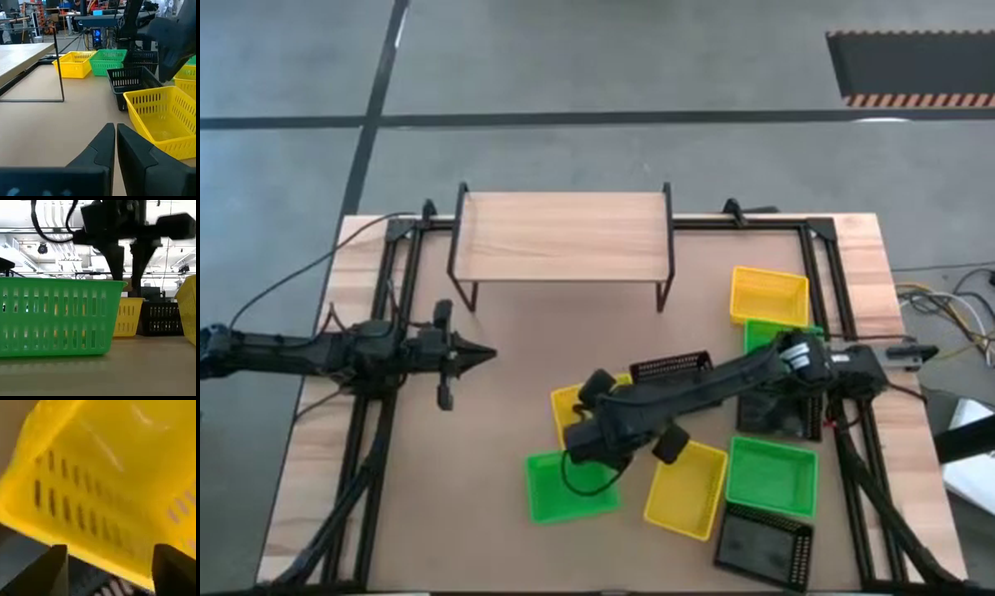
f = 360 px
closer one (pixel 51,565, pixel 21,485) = pixel 51,565
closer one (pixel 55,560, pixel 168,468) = pixel 55,560
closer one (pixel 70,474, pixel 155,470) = pixel 70,474
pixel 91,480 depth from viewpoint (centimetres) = 17.0
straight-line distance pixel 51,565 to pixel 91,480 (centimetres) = 8.6
